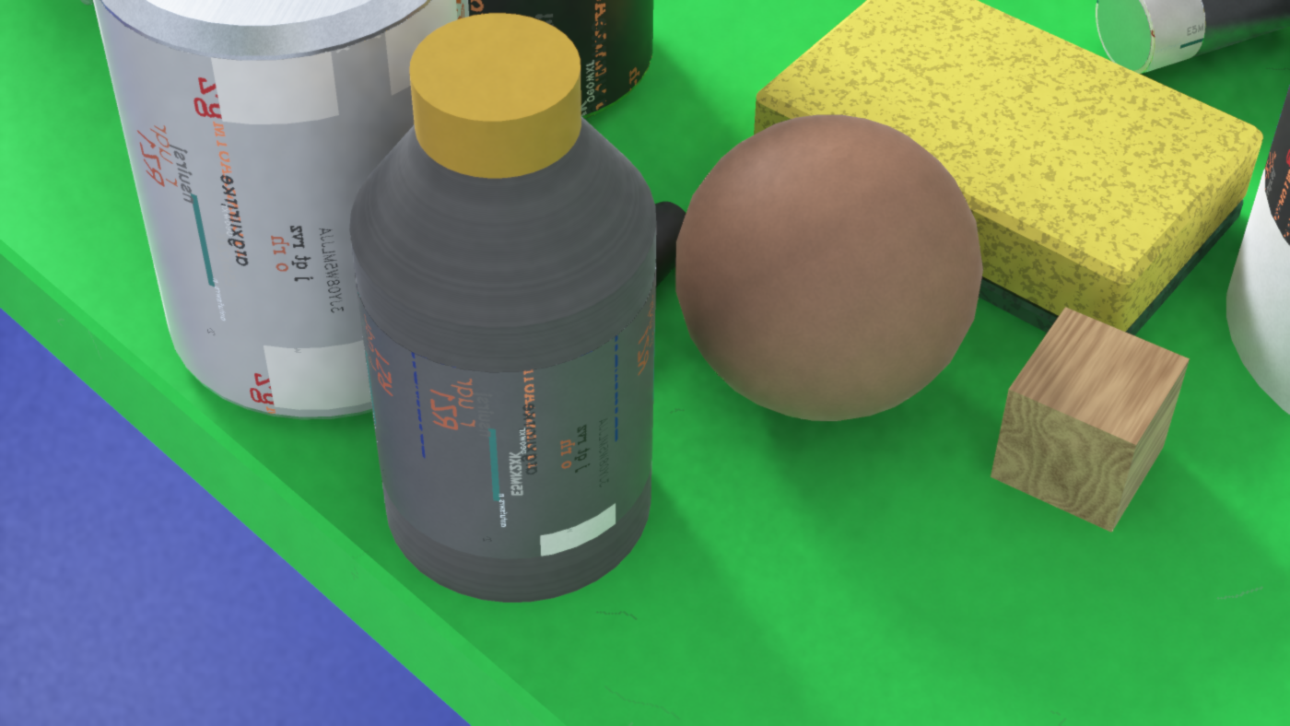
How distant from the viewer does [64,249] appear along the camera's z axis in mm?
500

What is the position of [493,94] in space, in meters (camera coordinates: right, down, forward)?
(-0.026, -0.046, 0.356)

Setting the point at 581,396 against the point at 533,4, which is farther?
the point at 533,4

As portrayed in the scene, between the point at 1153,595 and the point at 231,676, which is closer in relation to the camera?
the point at 1153,595

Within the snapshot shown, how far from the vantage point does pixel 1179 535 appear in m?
0.44

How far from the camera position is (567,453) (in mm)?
398

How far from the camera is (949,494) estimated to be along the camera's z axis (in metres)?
0.45

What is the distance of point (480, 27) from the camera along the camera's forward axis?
36.9 centimetres

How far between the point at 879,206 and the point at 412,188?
10.2 cm

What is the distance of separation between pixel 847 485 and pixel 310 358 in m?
0.12

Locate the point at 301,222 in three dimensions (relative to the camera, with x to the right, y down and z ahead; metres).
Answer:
(-0.069, -0.028, 0.414)

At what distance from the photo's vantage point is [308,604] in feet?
4.58

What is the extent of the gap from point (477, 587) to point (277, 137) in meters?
0.10

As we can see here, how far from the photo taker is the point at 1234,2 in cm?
53.8

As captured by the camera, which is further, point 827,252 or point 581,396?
point 827,252

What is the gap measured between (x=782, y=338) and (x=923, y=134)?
91 mm

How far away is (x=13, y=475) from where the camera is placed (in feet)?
4.82
